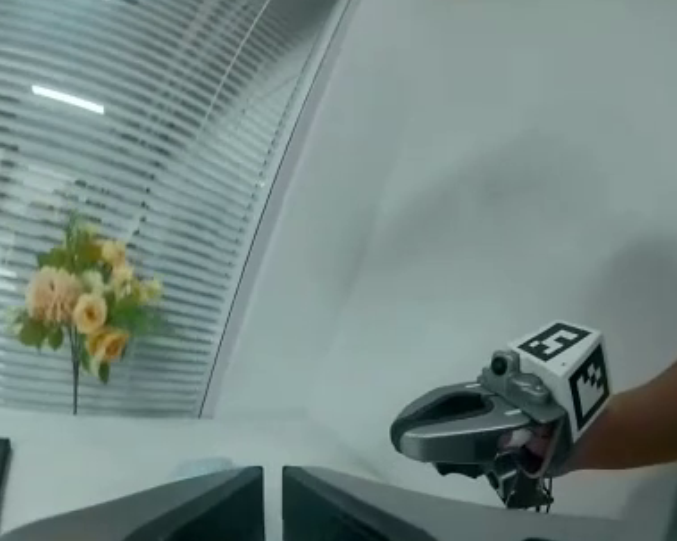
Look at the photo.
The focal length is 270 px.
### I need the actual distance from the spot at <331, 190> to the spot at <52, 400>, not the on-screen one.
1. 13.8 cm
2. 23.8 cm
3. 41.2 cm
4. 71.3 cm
4

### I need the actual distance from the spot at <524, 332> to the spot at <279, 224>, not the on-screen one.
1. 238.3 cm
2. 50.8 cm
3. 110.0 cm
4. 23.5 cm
2

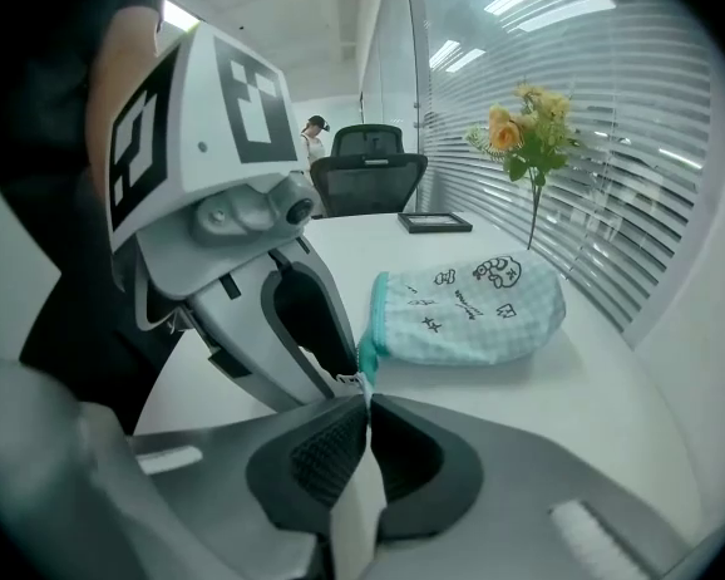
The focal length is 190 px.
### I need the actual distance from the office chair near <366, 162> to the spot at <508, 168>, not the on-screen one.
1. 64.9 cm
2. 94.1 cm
1

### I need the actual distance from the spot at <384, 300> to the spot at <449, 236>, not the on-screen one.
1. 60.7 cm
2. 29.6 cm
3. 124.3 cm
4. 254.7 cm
2

